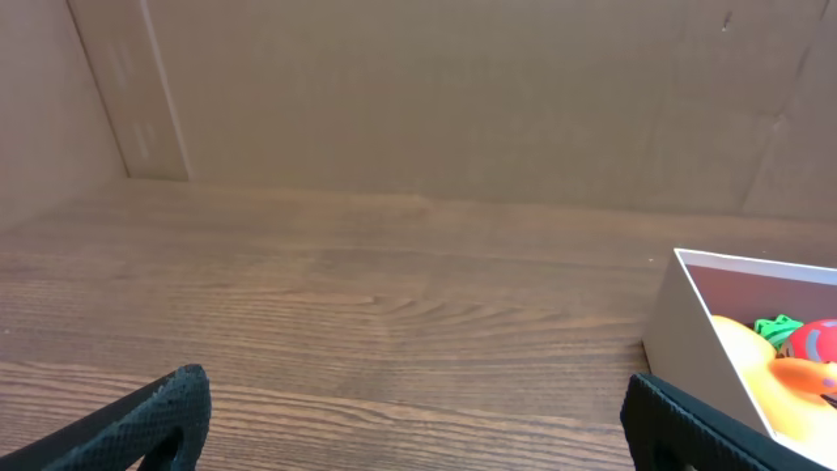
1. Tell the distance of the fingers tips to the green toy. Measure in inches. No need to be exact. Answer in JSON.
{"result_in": 13}
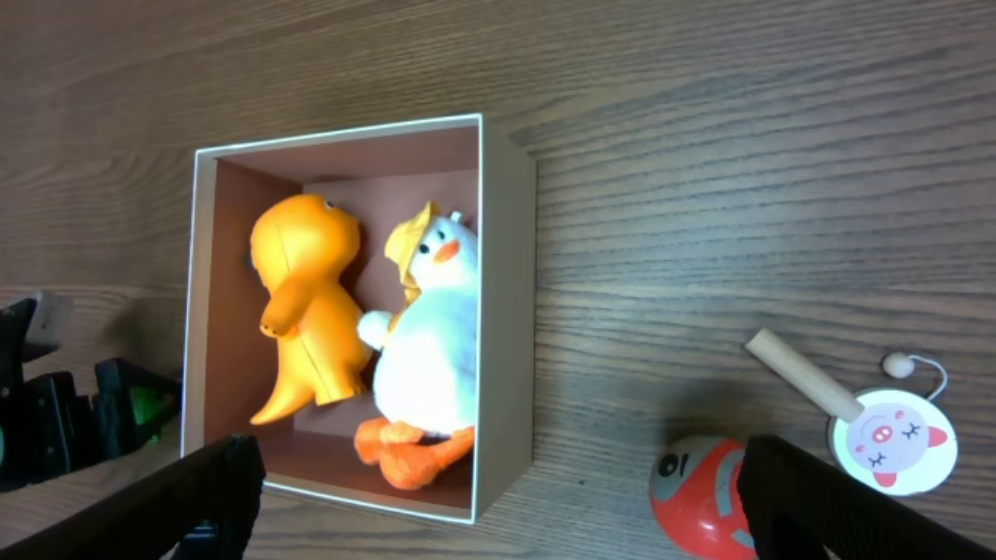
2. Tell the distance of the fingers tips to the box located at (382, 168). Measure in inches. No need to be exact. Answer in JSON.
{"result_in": 11}
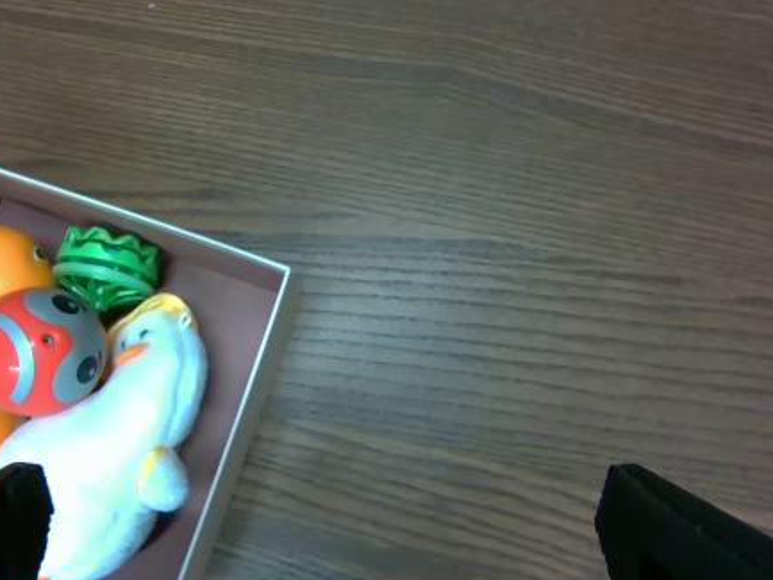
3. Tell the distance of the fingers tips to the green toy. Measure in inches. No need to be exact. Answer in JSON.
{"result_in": 8}
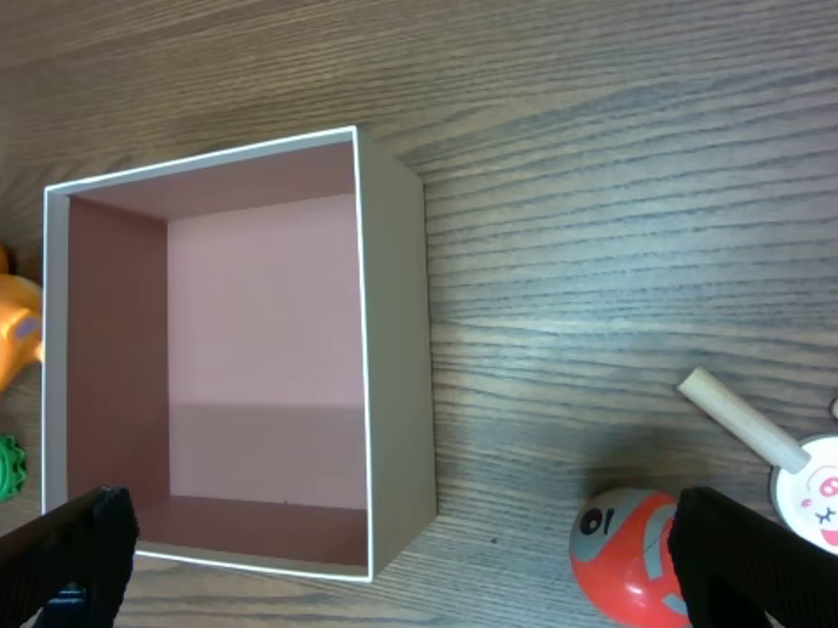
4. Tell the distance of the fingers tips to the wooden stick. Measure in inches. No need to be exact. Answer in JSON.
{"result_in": 8}
